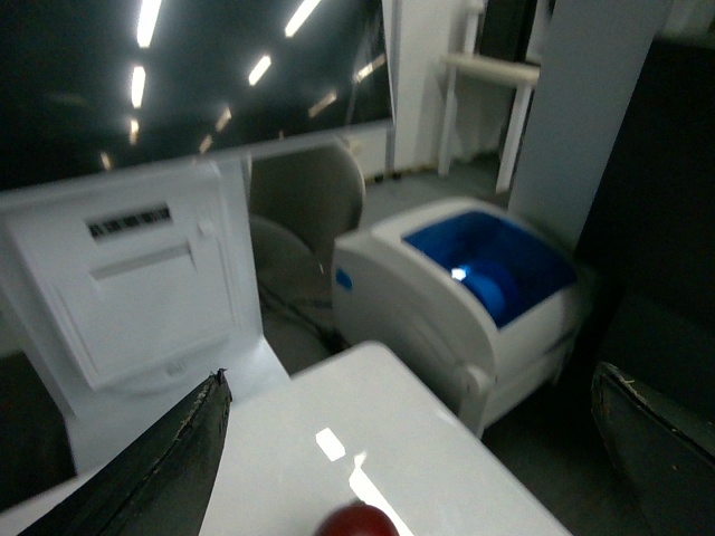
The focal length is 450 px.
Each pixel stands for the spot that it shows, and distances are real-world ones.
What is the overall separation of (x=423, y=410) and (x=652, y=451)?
29.2 centimetres

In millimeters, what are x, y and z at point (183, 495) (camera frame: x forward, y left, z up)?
(81, 33, -40)

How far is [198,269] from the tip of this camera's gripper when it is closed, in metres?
0.281

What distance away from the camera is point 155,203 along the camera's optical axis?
0.299m

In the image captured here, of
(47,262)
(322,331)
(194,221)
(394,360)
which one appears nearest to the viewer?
(47,262)

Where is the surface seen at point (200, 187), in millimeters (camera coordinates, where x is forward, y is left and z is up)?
(311, 116, 63)

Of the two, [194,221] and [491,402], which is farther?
[491,402]

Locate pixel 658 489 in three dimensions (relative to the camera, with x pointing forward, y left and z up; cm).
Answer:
(8.1, -5.3, -3.9)

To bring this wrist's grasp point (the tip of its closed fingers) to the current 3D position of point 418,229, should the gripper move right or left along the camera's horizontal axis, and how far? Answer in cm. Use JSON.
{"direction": "right", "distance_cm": 4.4}

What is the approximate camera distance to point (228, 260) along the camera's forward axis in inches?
14.19

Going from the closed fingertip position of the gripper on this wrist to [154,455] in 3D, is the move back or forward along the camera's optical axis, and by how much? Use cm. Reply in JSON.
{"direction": "back", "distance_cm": 2.7}

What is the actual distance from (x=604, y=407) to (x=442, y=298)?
0.928ft

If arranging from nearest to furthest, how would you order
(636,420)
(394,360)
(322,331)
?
1. (636,420)
2. (394,360)
3. (322,331)

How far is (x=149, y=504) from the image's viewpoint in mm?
71

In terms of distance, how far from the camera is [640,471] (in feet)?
0.278

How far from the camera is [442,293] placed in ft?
1.257

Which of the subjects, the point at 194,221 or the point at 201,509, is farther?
the point at 194,221

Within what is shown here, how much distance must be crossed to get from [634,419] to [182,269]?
0.315 m

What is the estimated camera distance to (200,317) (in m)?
0.365

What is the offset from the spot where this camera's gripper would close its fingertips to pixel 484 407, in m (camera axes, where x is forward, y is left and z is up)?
(0.278, -0.089, -0.087)

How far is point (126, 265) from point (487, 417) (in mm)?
312

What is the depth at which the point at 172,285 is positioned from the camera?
1.098 ft

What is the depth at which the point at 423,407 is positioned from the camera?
36.4cm

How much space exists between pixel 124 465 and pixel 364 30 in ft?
0.855

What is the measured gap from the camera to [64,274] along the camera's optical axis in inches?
11.05

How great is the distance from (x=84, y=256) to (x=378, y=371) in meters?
0.231
